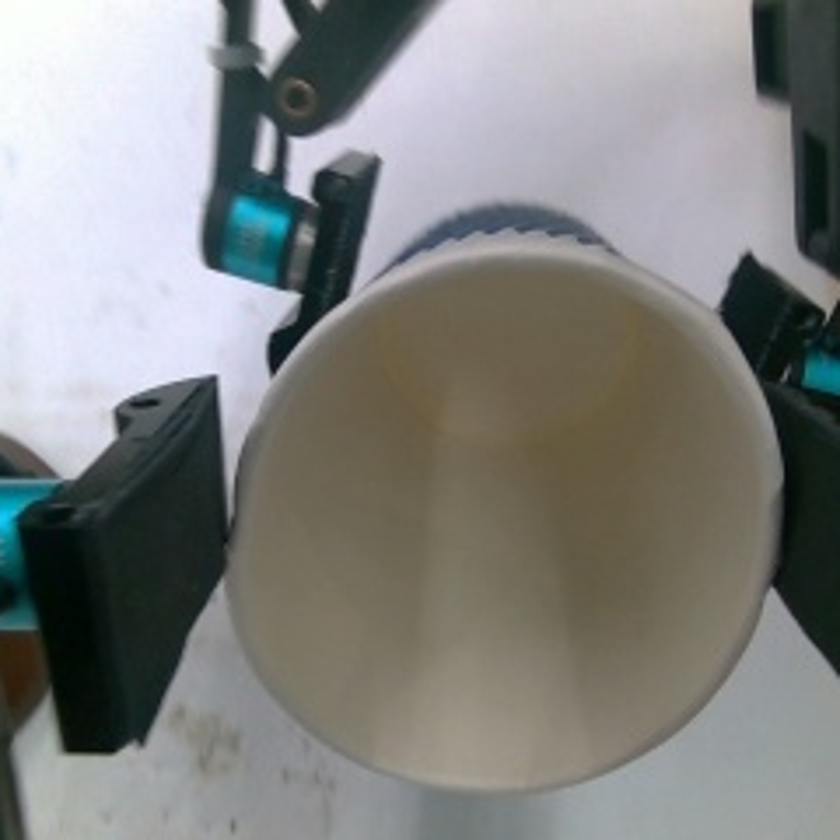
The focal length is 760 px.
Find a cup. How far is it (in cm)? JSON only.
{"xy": [512, 467], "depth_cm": 15.0}
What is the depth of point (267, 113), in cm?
11.0
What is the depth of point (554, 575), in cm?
12.2
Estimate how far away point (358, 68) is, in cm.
10.4
